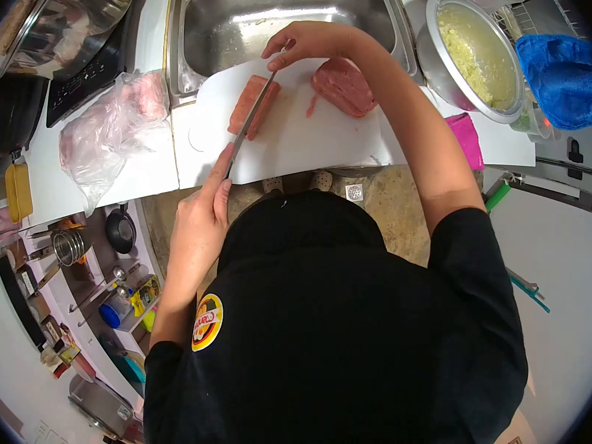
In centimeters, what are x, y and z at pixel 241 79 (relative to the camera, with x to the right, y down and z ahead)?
(-8.5, -22.7, 30.3)

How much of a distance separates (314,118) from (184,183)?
241 mm

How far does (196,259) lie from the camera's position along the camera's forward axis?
0.240 metres

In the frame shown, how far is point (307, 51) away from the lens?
0.697 ft

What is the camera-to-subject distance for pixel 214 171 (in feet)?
0.815

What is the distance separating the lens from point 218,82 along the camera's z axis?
0.304 meters

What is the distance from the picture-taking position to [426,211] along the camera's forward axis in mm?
244

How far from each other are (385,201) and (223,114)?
1138 millimetres

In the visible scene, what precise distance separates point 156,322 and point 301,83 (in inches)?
16.71

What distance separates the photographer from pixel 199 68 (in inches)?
14.88

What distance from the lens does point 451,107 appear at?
312mm

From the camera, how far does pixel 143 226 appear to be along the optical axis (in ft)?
3.967

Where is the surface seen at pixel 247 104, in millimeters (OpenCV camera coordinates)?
(-65, -159, 274)

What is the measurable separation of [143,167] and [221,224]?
239mm

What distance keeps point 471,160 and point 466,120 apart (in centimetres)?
7.9

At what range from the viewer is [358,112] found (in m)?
0.294

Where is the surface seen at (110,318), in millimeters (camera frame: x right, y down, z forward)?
(-1029, 553, 872)
